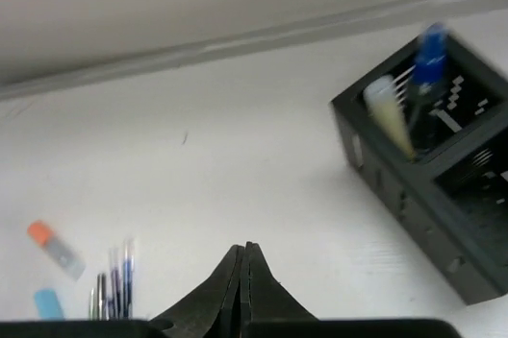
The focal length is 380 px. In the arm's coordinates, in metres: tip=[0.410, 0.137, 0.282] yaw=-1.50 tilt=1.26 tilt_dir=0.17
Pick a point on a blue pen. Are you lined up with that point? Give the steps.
Blue pen: pixel (428, 52)
Spot straight below the gripper: (340, 312)
Offset right in the picture ≈ 0.102 m
Offset up in the picture ≈ 0.172 m
Picture right, in the arm's axes = (cos(yaw), sin(yaw)) = (cos(-1.50), sin(-1.50)) = (0.071, -0.997)
Picture up, in the arm's axes = (-sin(yaw), cos(yaw)) = (0.997, 0.071)
Move = offset right × picture right + offset up × picture up = 0.102 × (0.071, -0.997) + 0.172 × (0.997, 0.071) = (0.179, -0.089) m
Target = tip + move = (0.410, 0.137) + (0.179, -0.089) = (0.589, 0.048) m
Distance to move = √(0.179² + (-0.089)²) = 0.200 m
Lined up (within 0.02 m)? 0.200 ≥ 0.02, so no
